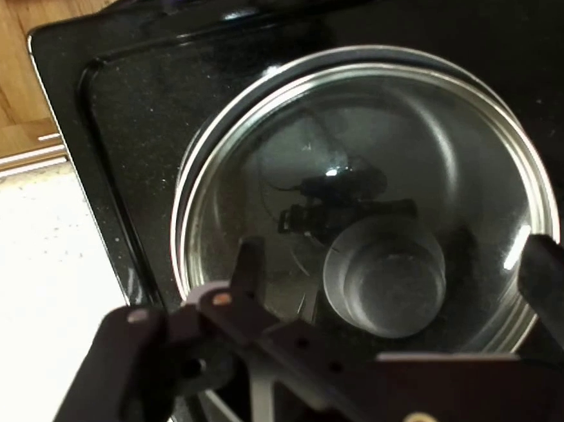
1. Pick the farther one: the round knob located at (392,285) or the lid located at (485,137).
The lid.
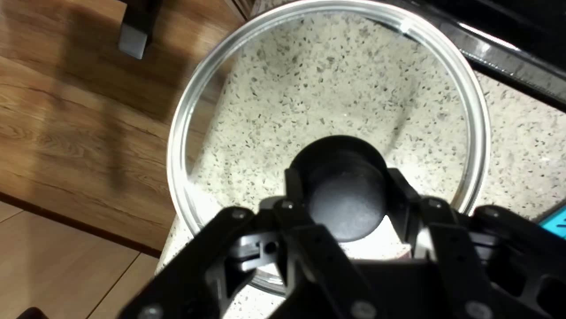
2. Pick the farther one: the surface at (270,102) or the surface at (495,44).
The surface at (270,102).
